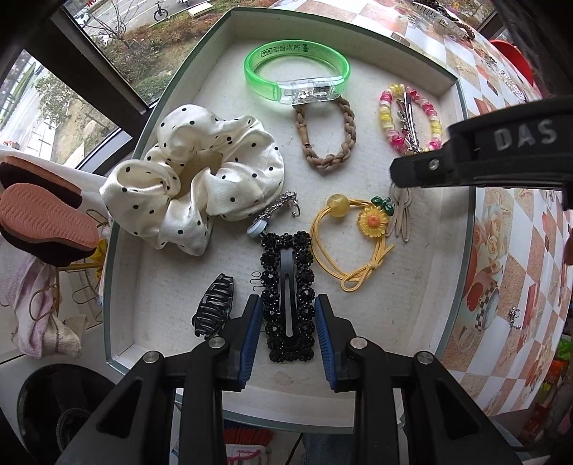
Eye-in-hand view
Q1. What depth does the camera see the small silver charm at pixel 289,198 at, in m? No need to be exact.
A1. About 0.13 metres.

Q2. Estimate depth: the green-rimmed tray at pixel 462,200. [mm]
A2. About 118 millimetres.

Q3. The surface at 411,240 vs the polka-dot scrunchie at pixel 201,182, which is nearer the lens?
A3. The polka-dot scrunchie at pixel 201,182.

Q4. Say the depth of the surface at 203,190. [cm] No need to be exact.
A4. About 10 centimetres.

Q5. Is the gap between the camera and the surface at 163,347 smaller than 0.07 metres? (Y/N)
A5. N.

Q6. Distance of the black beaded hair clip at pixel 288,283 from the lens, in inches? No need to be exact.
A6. About 5 inches.

